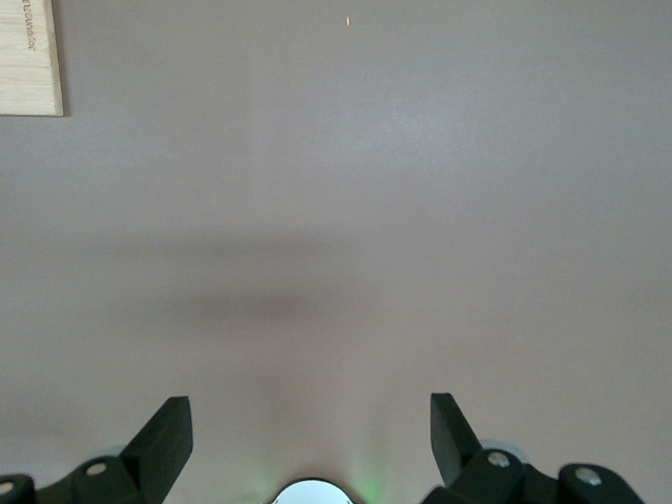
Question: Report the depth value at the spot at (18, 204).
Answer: 617 mm

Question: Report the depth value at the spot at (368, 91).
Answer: 581 mm

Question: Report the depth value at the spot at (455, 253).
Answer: 624 mm

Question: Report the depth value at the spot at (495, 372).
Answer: 660 mm

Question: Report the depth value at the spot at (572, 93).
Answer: 577 mm

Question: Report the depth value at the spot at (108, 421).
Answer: 687 mm

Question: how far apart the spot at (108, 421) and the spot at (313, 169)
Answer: 550 mm

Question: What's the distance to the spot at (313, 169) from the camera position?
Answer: 603 mm

